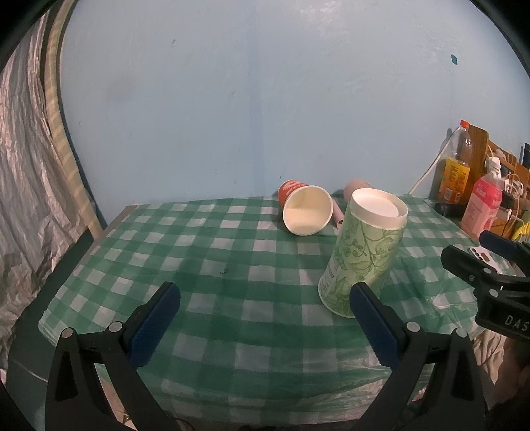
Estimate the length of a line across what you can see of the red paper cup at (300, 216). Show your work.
Physical span: about 8.6 cm
Endpoints: (296, 235), (309, 185)
Span in pixels = sqrt((309 - 296)^2 + (235 - 185)^2) = 52 px
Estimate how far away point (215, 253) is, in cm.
30.7
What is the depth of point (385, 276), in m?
0.177
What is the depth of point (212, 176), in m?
0.439
